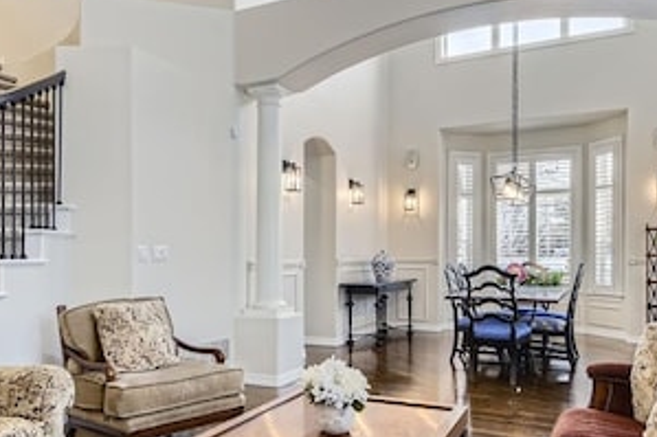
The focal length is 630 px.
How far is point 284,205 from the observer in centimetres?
649

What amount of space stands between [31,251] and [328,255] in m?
3.93

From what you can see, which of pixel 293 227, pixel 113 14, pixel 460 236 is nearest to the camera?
pixel 113 14

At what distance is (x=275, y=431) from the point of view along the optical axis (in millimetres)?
2381

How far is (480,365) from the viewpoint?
611 centimetres

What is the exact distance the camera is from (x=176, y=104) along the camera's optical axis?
507 cm

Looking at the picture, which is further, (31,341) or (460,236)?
(460,236)

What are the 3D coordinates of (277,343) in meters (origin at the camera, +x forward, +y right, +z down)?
(5.24, -0.44, 1.07)

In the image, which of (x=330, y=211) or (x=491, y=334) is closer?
(x=491, y=334)

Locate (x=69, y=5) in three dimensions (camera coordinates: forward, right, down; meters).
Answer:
(6.81, -2.82, -2.29)

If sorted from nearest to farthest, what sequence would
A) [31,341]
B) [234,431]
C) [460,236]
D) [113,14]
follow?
[234,431]
[31,341]
[113,14]
[460,236]

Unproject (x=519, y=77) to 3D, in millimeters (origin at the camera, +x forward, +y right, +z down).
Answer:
(8294, 2421, -1771)

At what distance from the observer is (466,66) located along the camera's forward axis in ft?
28.2

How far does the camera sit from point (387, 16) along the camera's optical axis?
4825 mm

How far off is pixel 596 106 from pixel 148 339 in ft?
20.6

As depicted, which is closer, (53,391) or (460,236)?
(53,391)

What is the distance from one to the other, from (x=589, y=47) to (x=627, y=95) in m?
0.76

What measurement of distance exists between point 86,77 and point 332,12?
1.96 metres

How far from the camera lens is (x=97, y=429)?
3.22m

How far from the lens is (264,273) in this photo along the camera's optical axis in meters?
5.47

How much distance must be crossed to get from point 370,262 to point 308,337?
4.57 ft

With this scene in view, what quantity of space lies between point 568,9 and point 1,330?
4318 millimetres

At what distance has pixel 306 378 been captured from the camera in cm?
240
